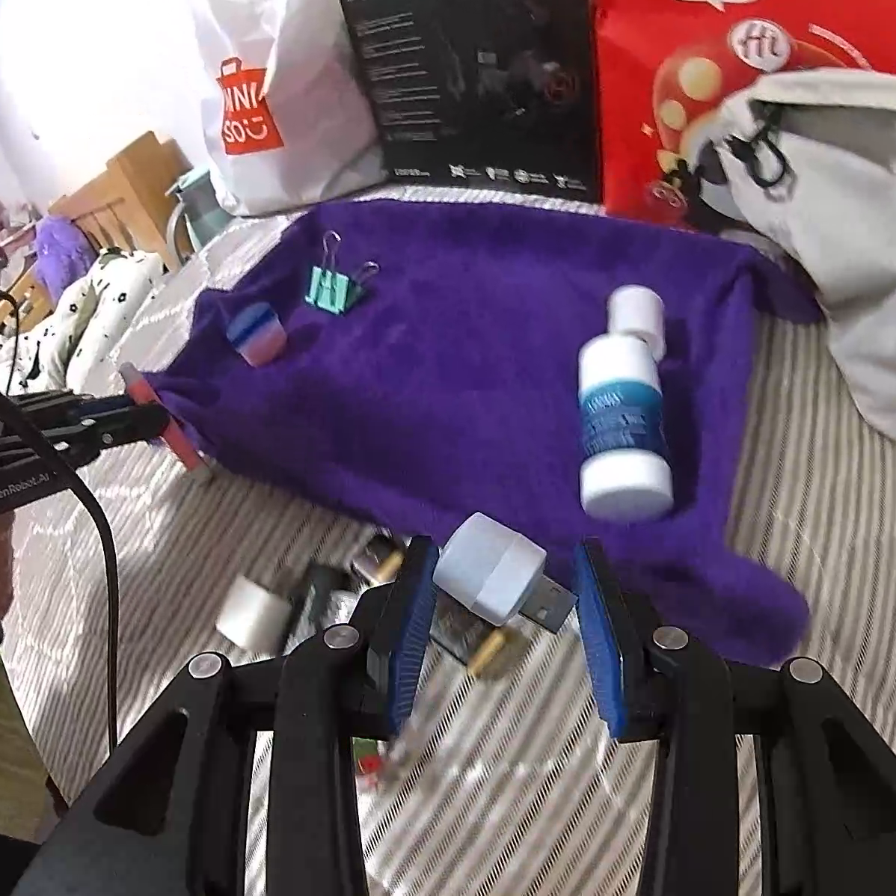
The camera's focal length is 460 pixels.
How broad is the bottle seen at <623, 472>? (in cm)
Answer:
3.1 cm
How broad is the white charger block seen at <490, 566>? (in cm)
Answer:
2.4 cm
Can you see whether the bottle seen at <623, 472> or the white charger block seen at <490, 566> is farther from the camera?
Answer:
the bottle
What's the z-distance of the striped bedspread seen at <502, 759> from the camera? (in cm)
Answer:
14.5 cm
